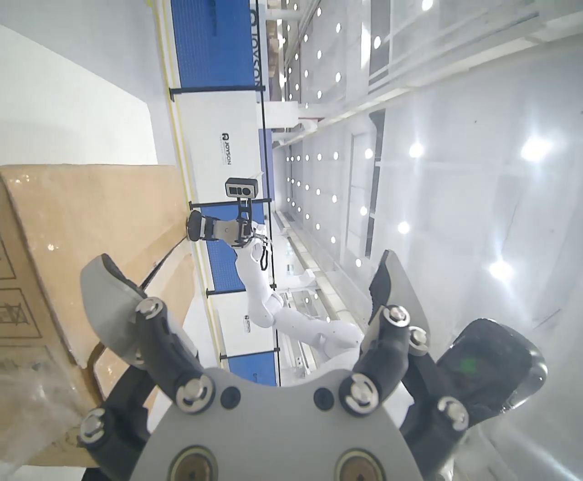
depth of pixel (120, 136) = 0.47 meters
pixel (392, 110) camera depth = 5.05 meters
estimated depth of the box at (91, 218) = 0.15 meters
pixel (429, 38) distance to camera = 3.43 meters
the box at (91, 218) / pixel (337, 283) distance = 7.39 meters
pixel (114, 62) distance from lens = 1.41 meters
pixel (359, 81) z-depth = 5.00 meters
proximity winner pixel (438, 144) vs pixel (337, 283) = pixel (438, 144)
